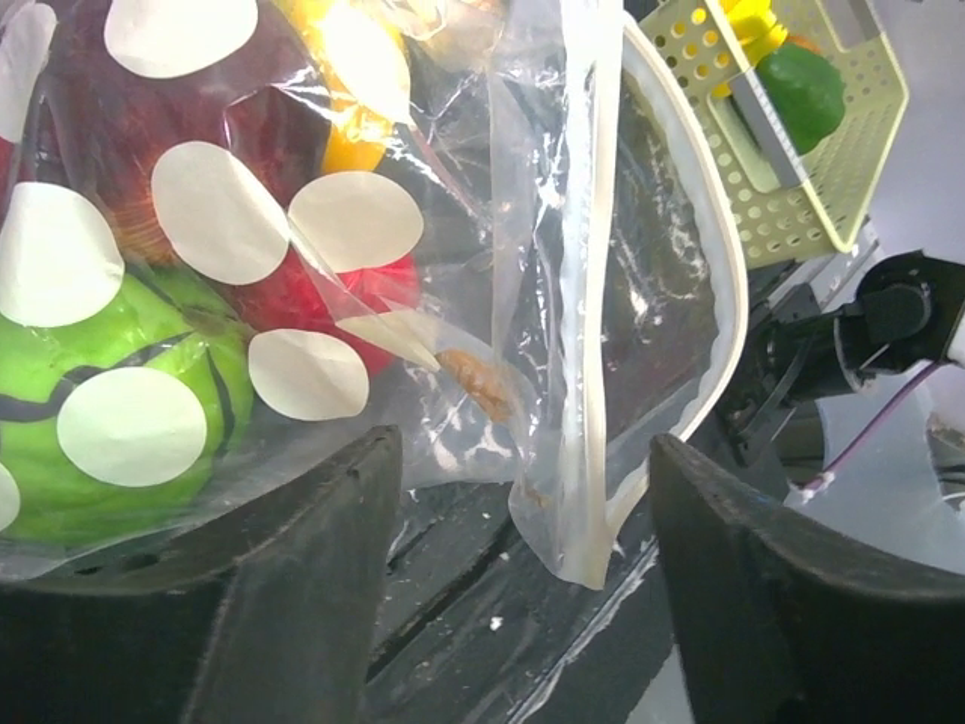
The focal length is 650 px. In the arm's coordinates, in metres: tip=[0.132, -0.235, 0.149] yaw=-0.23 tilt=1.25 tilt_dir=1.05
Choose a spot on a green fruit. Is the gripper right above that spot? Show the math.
Green fruit: at (3, 376)
Where the gripper would land: (520, 446)
Error right in the picture: about -0.093 m
Error up in the picture: about 0.013 m
Picture right, in the arm's axes = (cos(yaw), sin(yaw)) = (cos(-0.23), sin(-0.23)) = (0.974, -0.228)
Picture up, in the arm's axes = (-sin(yaw), cos(yaw)) = (0.228, 0.974)
Move = error right * picture right + error up * picture up = -0.093 * (0.974, -0.228) + 0.013 * (0.228, 0.974) = (-0.088, 0.034) m
Target = tip + move = (0.132, -0.235) + (-0.088, 0.034) = (0.044, -0.201) m
Distance to move = sqrt((-0.088)^2 + 0.034^2) = 0.094 m
Lined up (within 0.02 m)? 0.094 >= 0.02, so no
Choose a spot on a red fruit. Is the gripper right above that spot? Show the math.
Red fruit: at (278, 302)
Where the gripper would land: (520, 446)
Error right in the picture: about -0.051 m
Error up in the picture: about 0.028 m
Picture right, in the arm's axes = (cos(yaw), sin(yaw)) = (cos(-0.23), sin(-0.23)) = (0.974, -0.228)
Picture up, in the arm's axes = (-sin(yaw), cos(yaw)) = (0.228, 0.974)
Move = error right * picture right + error up * picture up = -0.051 * (0.974, -0.228) + 0.028 * (0.228, 0.974) = (-0.043, 0.039) m
Target = tip + move = (0.132, -0.235) + (-0.043, 0.039) = (0.089, -0.196) m
Distance to move = sqrt((-0.043)^2 + 0.039^2) = 0.058 m
Lined up (within 0.02 m)? 0.058 >= 0.02, so no
